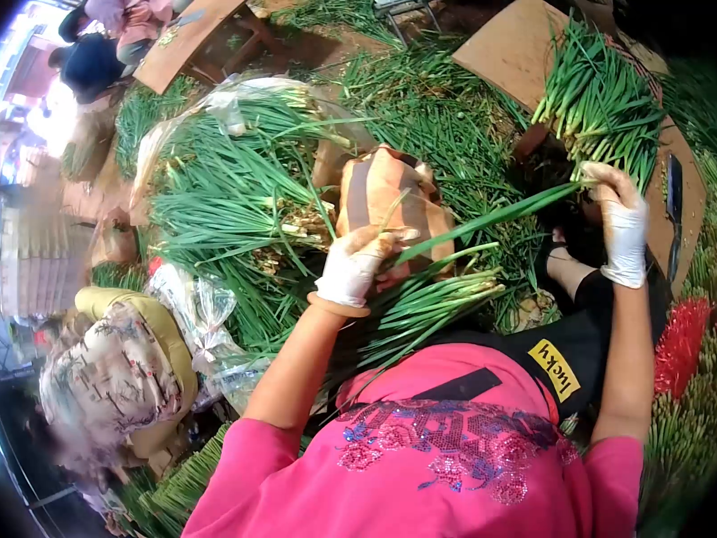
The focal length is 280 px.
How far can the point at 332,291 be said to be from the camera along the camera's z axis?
1.009 feet

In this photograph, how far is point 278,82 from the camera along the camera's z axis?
1.442ft

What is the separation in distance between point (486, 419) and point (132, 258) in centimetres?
152.1

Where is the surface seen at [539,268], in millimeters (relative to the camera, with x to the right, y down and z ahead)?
(511, -3, 656)

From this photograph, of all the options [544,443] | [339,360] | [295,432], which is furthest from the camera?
[339,360]

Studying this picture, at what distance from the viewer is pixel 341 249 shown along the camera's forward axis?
0.310 metres

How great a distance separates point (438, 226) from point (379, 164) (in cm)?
12.2

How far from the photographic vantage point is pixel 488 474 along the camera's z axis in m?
0.155

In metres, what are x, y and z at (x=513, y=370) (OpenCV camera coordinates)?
(0.202, 0.132, 0.299)

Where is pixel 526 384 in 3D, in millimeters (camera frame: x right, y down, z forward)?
(218, 149, 285)

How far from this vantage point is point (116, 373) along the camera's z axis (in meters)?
0.457

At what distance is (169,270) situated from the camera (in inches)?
27.41

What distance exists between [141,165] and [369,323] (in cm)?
65.6

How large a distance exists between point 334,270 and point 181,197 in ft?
1.329

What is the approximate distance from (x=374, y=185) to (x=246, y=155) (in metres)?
0.261

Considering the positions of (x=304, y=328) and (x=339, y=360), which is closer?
(x=304, y=328)

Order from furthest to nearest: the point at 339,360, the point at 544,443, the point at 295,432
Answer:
the point at 339,360, the point at 295,432, the point at 544,443

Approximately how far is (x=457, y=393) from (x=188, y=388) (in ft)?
2.483

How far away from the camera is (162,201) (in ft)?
1.592

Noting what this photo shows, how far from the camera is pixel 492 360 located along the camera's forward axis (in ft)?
1.003

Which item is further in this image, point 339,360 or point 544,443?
point 339,360

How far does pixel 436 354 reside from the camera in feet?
1.071
